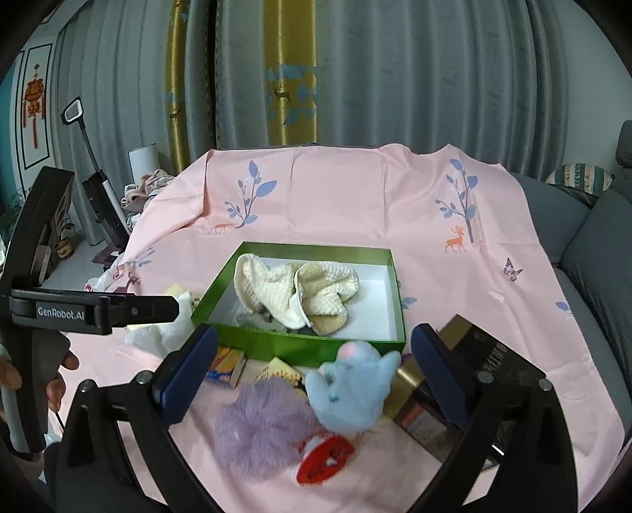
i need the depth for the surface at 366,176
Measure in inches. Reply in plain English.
About 23.4 inches.

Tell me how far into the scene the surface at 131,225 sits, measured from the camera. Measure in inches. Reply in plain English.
27.6 inches from the camera.

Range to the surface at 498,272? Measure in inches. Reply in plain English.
Close to 17.0 inches.

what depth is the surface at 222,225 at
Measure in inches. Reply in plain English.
Estimated at 24.5 inches.

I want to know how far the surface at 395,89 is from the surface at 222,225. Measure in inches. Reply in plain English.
Approximately 33.8 inches.

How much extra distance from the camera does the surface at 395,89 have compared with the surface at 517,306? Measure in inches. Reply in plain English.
16.9 inches, approximately.

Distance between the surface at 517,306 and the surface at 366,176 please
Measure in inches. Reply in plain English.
It's about 18.8 inches.

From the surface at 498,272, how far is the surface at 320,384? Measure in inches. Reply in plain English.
I'd say 18.3 inches.

